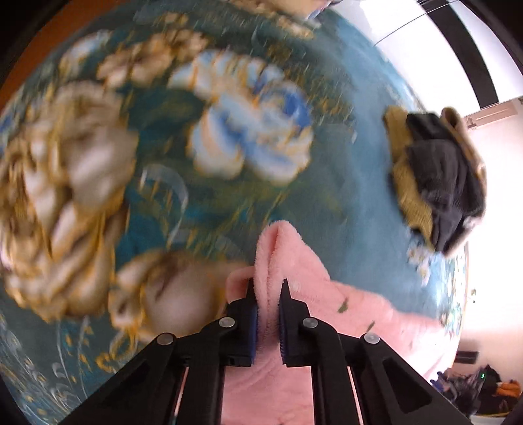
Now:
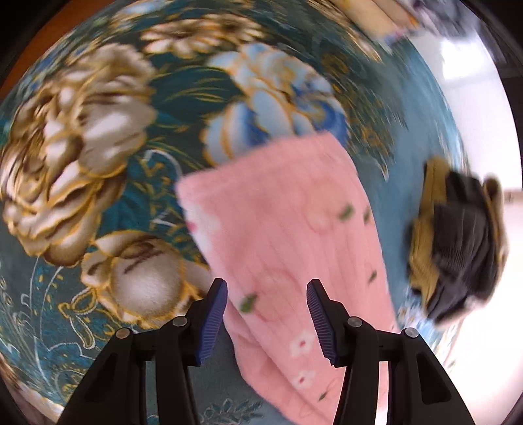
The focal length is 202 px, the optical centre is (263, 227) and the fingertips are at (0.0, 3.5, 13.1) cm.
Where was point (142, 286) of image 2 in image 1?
[179, 306]
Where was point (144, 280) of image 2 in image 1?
[179, 300]
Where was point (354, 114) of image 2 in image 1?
[311, 91]
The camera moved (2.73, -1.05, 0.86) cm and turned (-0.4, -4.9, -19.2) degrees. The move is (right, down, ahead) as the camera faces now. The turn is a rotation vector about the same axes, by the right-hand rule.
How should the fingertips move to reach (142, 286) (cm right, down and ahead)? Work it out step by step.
Match in image 1: (179, 306)
Lens distortion: too large to triangulate
Depth ≈ 13.9 cm
Right of the camera ≈ -9.9 cm
Down from the camera ≈ 4.8 cm
From the fingertips = (right, down, depth) − fingertips = (-9.9, 4.8, 13.9) − (0.0, 3.5, 13.1) = (-9.9, 1.3, 0.8) cm
If I closed now, would that point be between the fingertips? no
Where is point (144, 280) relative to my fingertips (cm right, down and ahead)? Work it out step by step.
Match in image 1: (179, 300)
Lens distortion: too large to triangulate
Depth ≈ 14.1 cm
Right of the camera ≈ -9.7 cm
Down from the camera ≈ 4.3 cm
From the fingertips = (right, down, depth) − fingertips = (-9.7, 4.3, 14.1) − (0.0, 3.5, 13.1) = (-9.7, 0.8, 1.0) cm
If I closed now, would that point be between the fingertips? no
